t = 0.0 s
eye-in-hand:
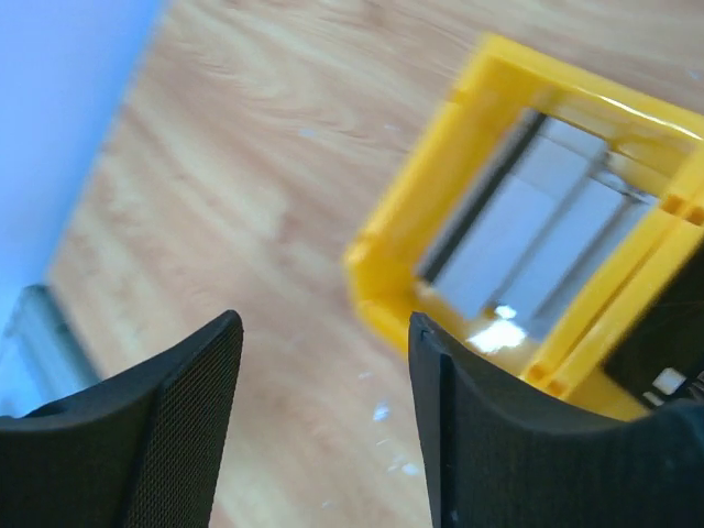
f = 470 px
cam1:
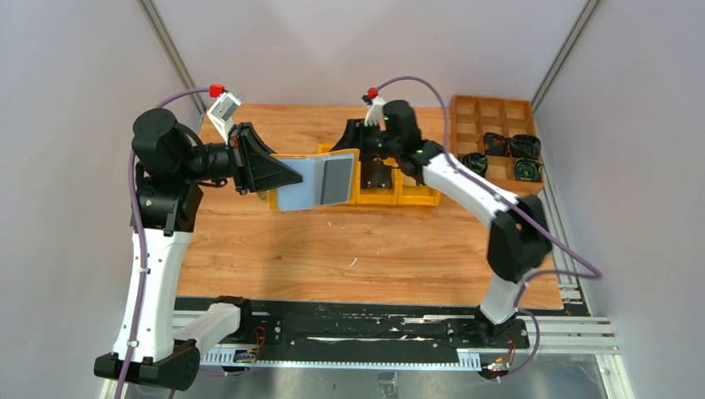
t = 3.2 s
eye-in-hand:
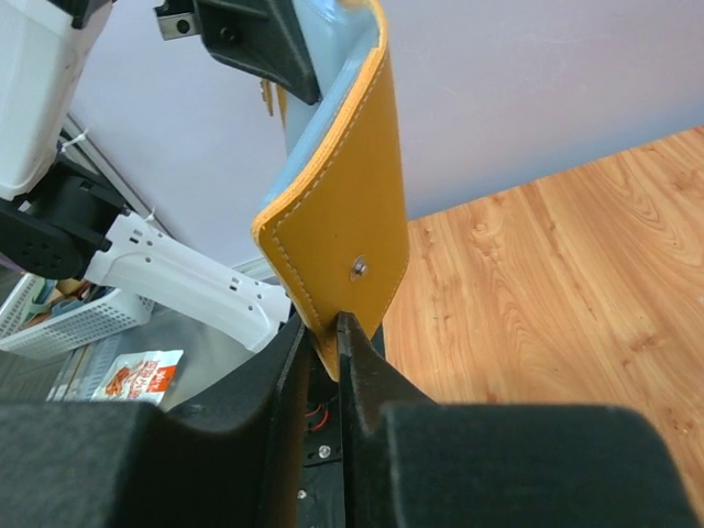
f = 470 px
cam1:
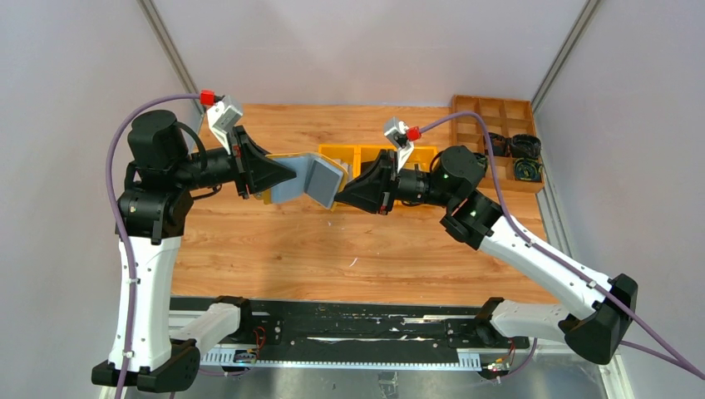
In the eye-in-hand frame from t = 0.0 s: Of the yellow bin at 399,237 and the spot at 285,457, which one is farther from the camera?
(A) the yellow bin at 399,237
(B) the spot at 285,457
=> B
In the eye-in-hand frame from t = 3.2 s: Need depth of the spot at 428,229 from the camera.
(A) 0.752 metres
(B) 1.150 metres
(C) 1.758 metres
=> A
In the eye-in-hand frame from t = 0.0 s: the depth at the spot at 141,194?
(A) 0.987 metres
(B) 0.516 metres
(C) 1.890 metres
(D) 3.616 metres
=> B
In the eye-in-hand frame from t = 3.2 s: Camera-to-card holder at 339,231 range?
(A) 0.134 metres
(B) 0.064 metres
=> A
